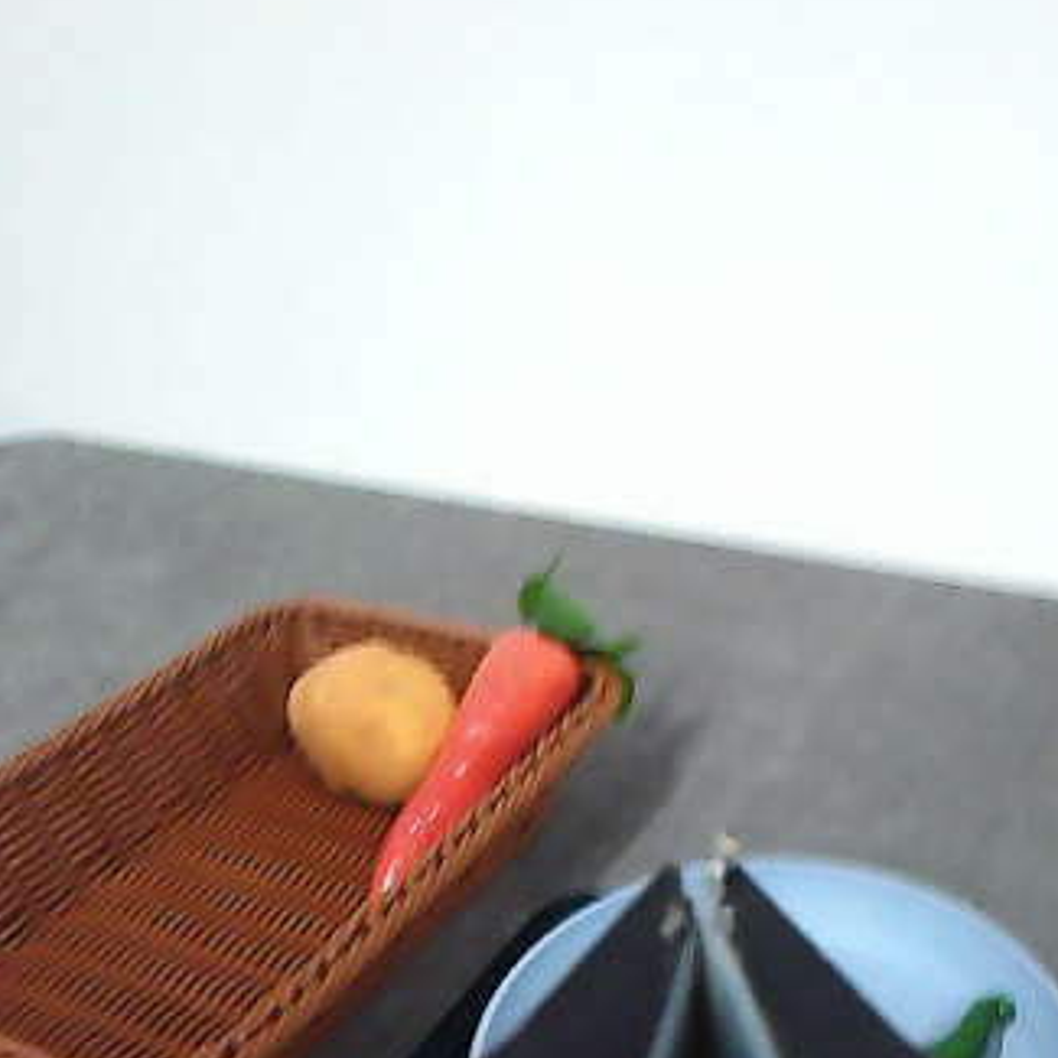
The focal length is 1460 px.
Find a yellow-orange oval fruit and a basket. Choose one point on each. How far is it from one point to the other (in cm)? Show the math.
Yellow-orange oval fruit: at (372, 708), depth: about 59.3 cm
Basket: at (112, 935), depth: about 54.9 cm
Offset across the image: about 11.9 cm
Depth offset = 59.3 - 54.9 = 4.4 cm
Straight-line distance = sqrt(offset across the image^2 + depth offset^2) = sqrt(11.9^2 + 4.4^2) = 12.7 cm
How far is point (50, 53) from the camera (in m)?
0.903
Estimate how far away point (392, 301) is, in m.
0.896
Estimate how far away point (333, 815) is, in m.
0.615
